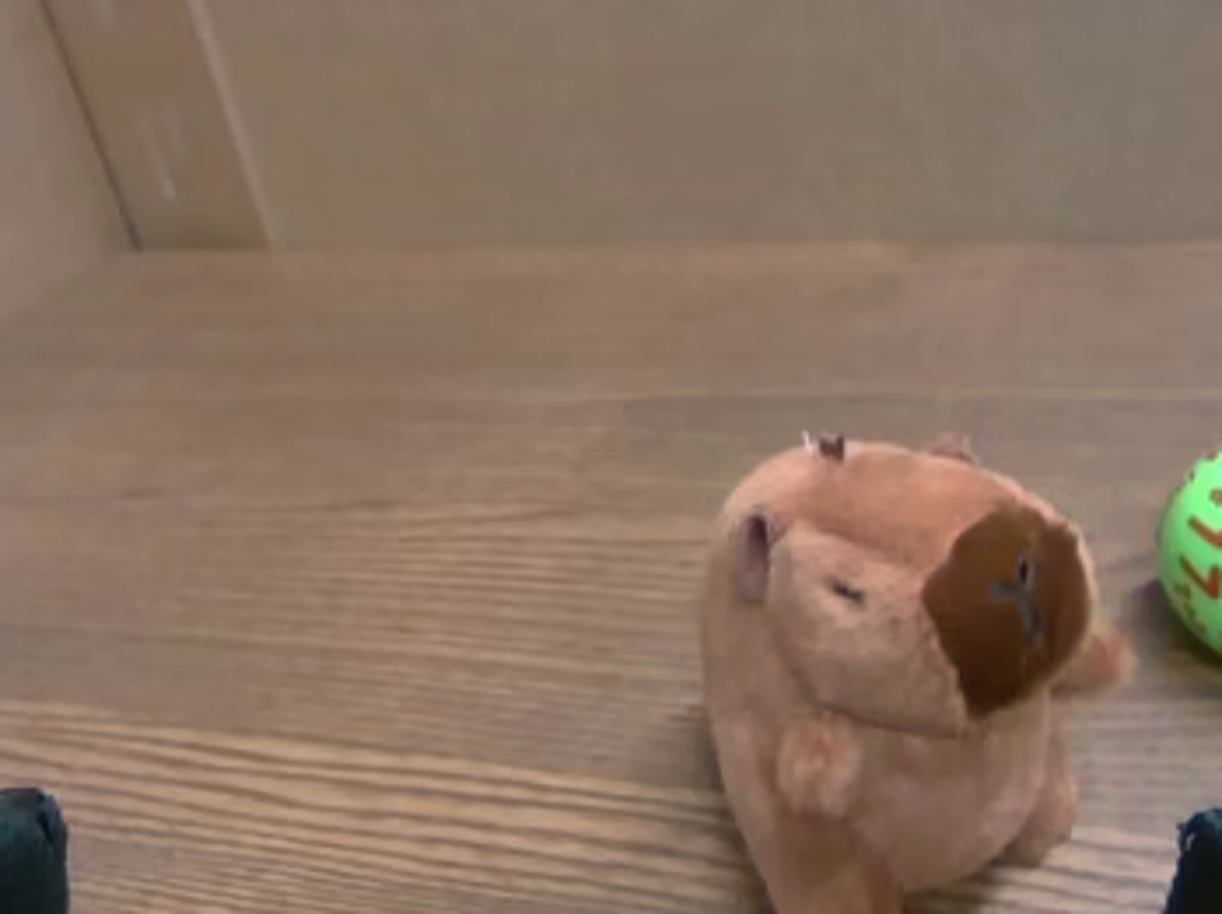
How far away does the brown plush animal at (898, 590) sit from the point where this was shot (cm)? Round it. ~21 centimetres
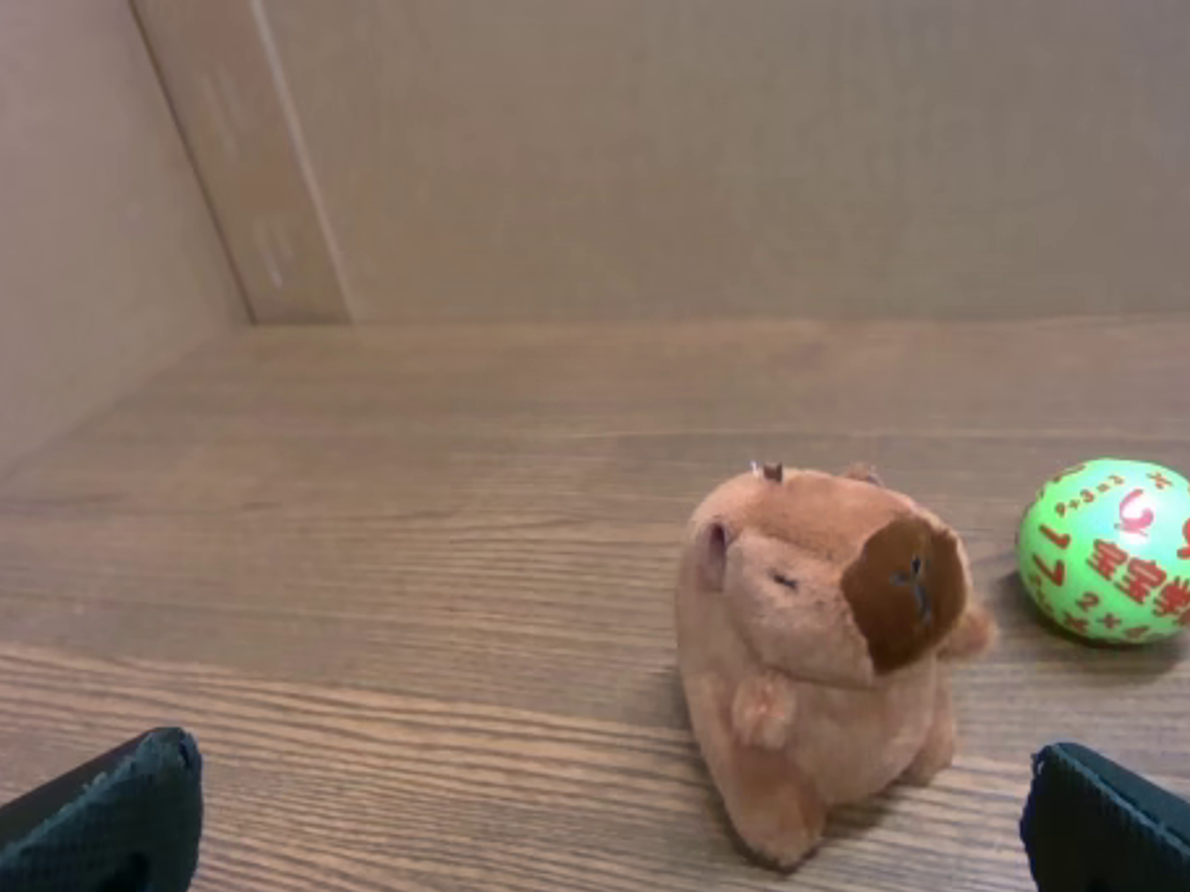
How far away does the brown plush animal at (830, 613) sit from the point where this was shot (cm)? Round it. ~21 centimetres
